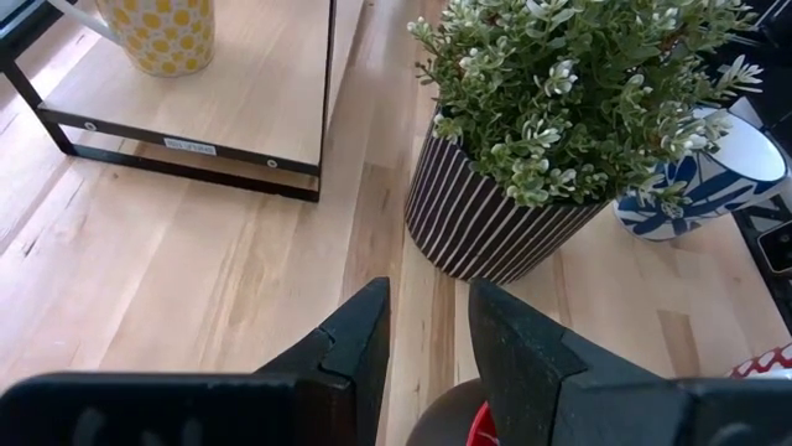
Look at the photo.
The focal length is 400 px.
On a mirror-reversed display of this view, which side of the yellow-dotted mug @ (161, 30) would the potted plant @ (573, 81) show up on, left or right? left
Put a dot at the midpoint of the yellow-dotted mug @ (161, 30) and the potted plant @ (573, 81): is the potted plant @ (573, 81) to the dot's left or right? right
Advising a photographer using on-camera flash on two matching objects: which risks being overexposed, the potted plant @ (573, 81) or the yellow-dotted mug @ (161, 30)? the potted plant
